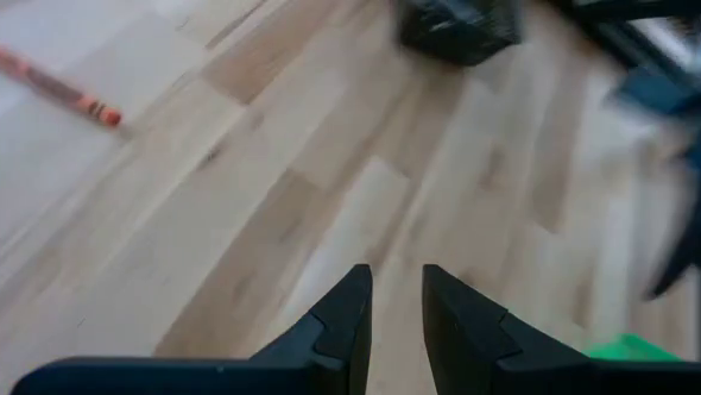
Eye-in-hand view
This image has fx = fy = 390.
Only counting the approach direction, the orange-red crayon is forward of the fingertip plane by 126 millimeters.
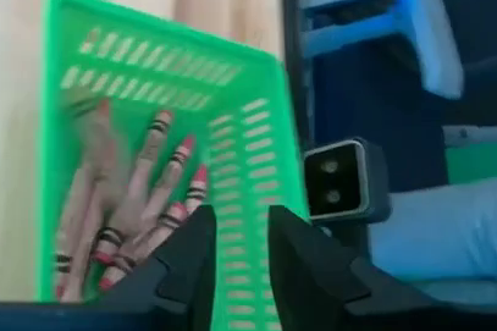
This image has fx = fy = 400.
Only counting the approach direction, the pale pink crayon at pixel 197,191 is forward of the fingertip plane by 89 millimeters.
